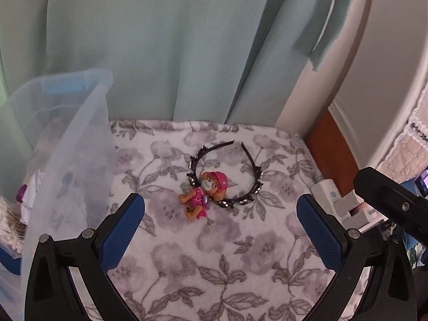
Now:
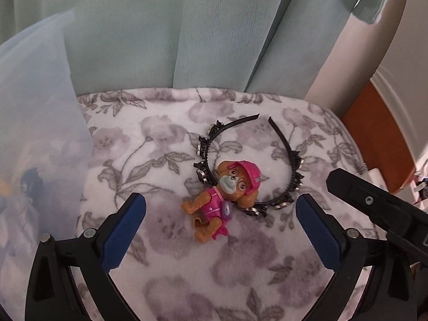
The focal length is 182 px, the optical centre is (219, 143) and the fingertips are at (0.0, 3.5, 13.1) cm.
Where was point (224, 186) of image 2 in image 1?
[204, 186]
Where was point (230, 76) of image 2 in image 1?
[214, 112]
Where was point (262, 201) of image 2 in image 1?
[231, 198]
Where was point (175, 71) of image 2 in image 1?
[175, 108]
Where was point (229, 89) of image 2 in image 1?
[213, 122]
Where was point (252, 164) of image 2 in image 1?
[222, 173]
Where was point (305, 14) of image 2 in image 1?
[265, 67]
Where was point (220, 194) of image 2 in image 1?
[202, 191]
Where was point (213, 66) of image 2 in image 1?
[202, 105]
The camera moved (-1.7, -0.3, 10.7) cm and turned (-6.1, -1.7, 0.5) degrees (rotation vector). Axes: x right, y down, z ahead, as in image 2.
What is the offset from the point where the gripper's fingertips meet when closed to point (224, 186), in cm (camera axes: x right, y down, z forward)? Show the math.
Same point in image 1: (204, 186)
Lens distortion: small
Corrected for the turn = (204, 186) rotated by (6.1, 1.7, -0.5) degrees = (210, 166)
Parallax in y = 166 - 186 = -20 px
Pixels from centre = 166 - 143 = 23 px
Depth = (focal length * move down - pixels from centre * move ahead) / parallax = (182 * (-0.3) - 23 * 10.7) / (-20) = (-54.6 - 246.1) / (-20) = -300.7 / (-20) = 15.0 cm
Right of the camera = (x - centre x) * depth / focal length = (224 - 219) * 15.0 / 182 = 0.4 cm
Down from the camera = (y - centre y) * depth / focal length = (186 - 143) * 15.0 / 182 = 3.5 cm
Offset = (right, down, depth) - fingertips = (0.4, 3.5, 15.0) - (0.0, 3.5, 13.1) = (0.4, 0.0, 1.9) cm
If I closed now, would that point be between the fingertips? no
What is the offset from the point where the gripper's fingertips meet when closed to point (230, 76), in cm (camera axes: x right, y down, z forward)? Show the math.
Same point in image 1: (214, 112)
Lens distortion: too large to triangulate
Depth: about 24.6 cm
Right of the camera: about 1.6 cm
Down from the camera: about -9.6 cm
Offset = (right, down, depth) - fingertips = (1.6, -9.6, 24.6) - (0.0, 3.5, 13.1) = (1.6, -13.1, 11.5) cm
If I closed now, would that point be between the fingertips? no
